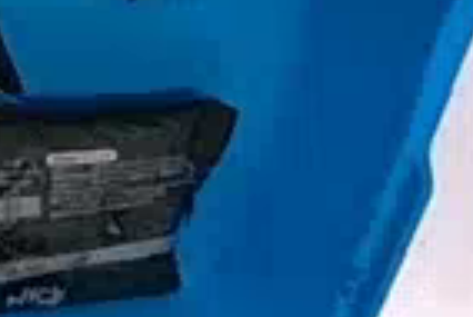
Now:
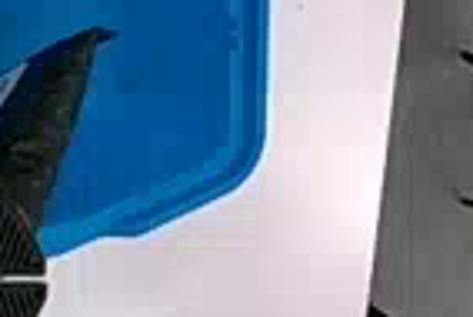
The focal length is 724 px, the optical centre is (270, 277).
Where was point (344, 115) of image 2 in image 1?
out of view
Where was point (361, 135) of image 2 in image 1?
out of view
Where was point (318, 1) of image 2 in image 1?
[442, 243]
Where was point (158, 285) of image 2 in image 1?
out of view
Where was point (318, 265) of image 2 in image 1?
out of view
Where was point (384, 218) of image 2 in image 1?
out of view
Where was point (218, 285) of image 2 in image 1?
out of view
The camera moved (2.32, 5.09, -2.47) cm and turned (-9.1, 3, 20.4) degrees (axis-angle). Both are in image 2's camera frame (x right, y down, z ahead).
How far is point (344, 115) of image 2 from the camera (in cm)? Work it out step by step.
Same point in image 1: out of view, so can't triangulate
Depth by eye ≈ 48.6 cm
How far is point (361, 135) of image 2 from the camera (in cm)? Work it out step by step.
Same point in image 1: out of view, so can't triangulate
Depth by eye ≈ 50.7 cm
